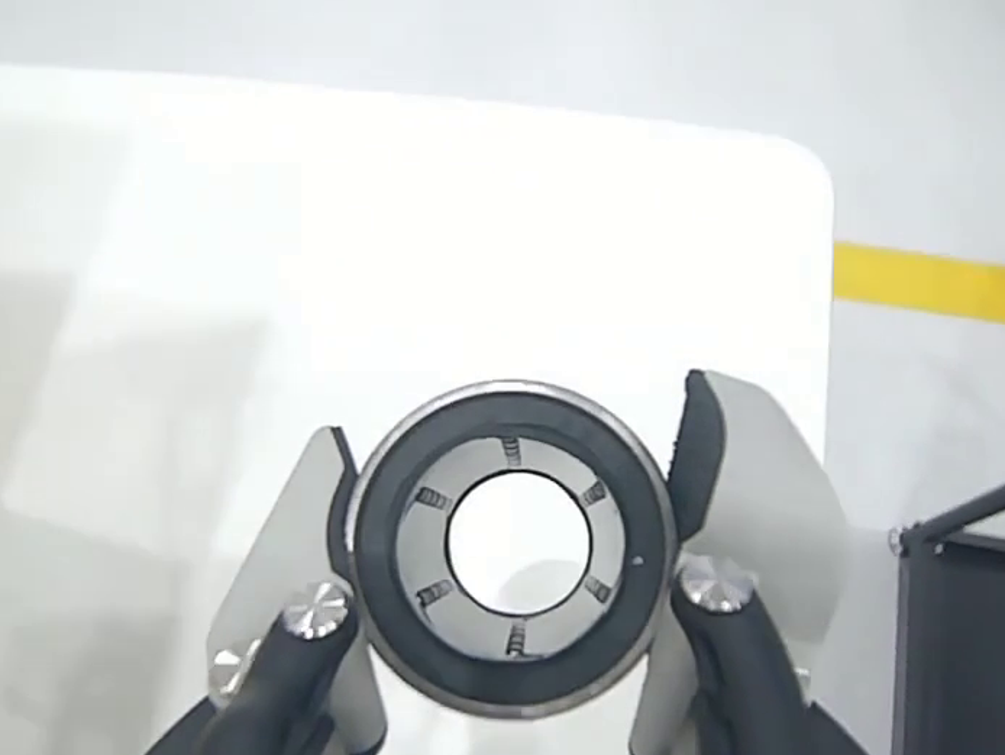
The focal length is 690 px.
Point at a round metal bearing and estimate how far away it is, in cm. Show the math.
Pixel: (475, 657)
Endpoints: (479, 386), (548, 713)
Apparent size = √((548 - 479)² + (713 - 386)²) = 334 px
Real size ≈ 5.2 cm
Distance from the camera = focal length · real size / apparent size = 690 · 5.2 / 334 = 10.7 cm
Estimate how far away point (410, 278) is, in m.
0.321
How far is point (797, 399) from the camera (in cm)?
29.5
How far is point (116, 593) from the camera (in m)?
0.286
